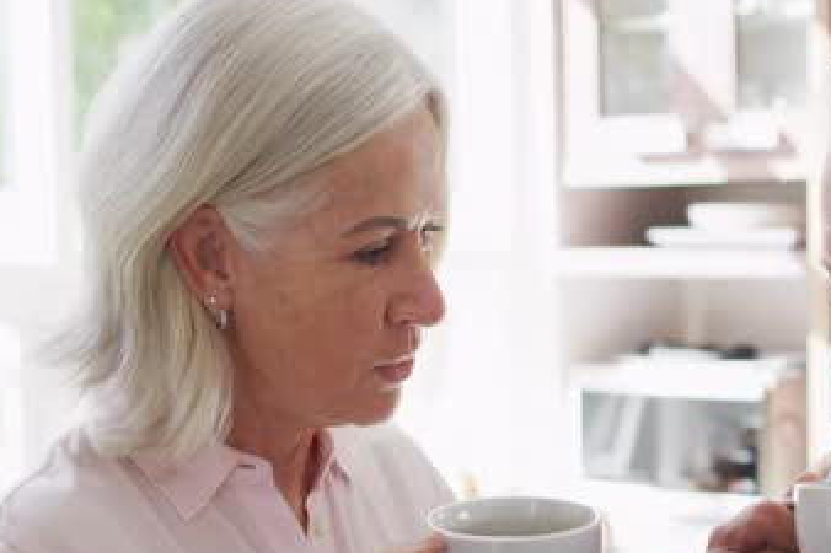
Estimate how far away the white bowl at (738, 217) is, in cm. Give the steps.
Endpoints: (687, 215), (802, 215)
True size ≈ 24.3 cm
Size in pixels = 802 - 687 = 115 px
Focal length ≈ 1640 px
Distance = focal length * true size / size in pixels = 1640 * 24.3 / 115 = 346.5 cm
